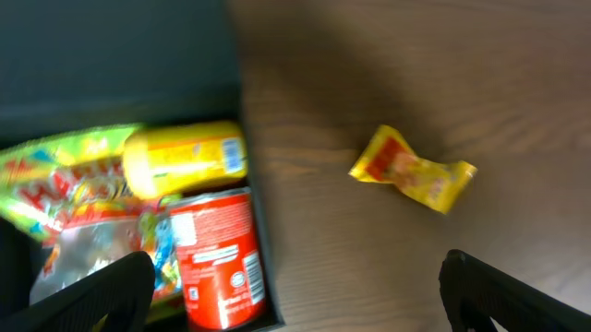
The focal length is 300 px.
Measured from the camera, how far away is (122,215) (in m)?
0.242

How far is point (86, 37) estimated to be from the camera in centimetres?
25.3

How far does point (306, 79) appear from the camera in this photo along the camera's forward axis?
0.332 m

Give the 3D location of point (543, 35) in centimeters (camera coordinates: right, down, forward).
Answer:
(35.2, -18.2, 41.7)

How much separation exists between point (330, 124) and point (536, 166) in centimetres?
28.8

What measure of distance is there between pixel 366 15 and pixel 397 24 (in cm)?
4.2

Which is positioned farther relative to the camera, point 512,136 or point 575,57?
point 575,57

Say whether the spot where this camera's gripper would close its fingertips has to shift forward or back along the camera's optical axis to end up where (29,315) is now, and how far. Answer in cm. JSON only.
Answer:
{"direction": "back", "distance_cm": 3.7}

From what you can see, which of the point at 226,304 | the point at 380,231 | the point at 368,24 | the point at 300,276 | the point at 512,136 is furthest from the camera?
the point at 512,136

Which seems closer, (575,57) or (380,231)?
(380,231)

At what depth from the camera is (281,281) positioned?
30.1cm

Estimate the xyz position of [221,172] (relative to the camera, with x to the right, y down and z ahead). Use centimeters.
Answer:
(-5.9, 0.7, 24.5)

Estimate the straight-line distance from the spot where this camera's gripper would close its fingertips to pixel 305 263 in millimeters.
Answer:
224

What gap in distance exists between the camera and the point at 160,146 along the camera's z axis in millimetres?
235

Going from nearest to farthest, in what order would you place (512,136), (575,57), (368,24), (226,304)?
(226,304) < (368,24) < (512,136) < (575,57)

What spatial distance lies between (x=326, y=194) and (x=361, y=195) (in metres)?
0.041

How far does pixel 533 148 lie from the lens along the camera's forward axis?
39.0 centimetres

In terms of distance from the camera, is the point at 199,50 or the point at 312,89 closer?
the point at 199,50

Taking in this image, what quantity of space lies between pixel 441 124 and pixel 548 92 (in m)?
0.183

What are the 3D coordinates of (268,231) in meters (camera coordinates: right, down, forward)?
(-0.025, 0.068, 0.304)

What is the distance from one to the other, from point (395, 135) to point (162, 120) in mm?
224

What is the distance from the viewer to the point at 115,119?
237 mm

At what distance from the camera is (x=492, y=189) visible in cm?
36.9

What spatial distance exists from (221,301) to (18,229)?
17.6 cm

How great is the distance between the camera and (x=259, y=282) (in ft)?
0.791

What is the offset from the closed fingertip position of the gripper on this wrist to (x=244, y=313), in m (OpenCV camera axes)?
(-0.037, 0.078, 0.131)

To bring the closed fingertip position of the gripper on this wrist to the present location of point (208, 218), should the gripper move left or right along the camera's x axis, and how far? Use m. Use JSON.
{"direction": "left", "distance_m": 0.064}
